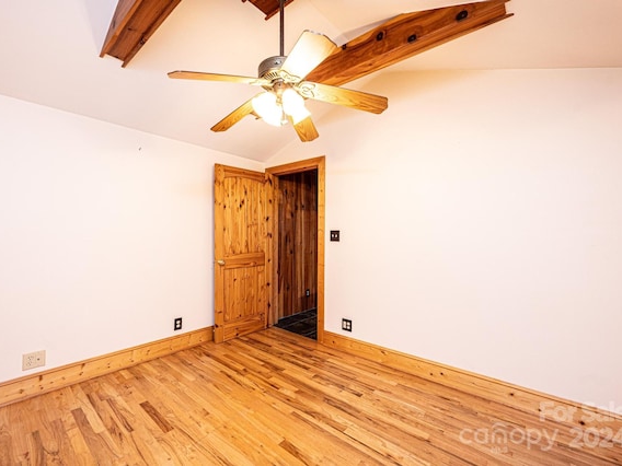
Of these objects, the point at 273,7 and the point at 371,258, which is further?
the point at 371,258

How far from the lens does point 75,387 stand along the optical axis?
210 centimetres

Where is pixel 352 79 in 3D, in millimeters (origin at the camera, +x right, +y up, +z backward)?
(331, 1257, -2212)

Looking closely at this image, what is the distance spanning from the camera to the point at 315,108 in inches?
115

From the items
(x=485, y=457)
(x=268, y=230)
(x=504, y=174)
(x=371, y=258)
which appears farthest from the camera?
(x=268, y=230)

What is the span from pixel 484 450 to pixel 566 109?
2253mm

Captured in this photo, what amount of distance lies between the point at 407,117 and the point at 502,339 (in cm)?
202

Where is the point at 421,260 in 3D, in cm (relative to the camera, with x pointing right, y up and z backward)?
(98, -25, -246)

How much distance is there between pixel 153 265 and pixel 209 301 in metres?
0.78

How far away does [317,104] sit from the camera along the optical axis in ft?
9.39

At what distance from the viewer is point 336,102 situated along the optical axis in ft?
5.22

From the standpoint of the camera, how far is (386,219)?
8.72 feet

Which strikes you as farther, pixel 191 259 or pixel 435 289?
pixel 191 259

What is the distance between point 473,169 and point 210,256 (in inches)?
109

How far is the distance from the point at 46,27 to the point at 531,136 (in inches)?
127

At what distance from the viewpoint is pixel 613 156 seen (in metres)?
1.77

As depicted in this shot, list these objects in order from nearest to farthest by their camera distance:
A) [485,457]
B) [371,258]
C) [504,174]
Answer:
1. [485,457]
2. [504,174]
3. [371,258]

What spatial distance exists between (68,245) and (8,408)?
119cm

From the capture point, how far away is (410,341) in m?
2.52

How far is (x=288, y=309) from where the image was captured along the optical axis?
4099 mm

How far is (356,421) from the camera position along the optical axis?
1.83 meters

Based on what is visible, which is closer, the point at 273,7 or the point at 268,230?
the point at 273,7

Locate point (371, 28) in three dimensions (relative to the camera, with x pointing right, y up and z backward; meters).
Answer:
(0.44, 1.49, -1.99)
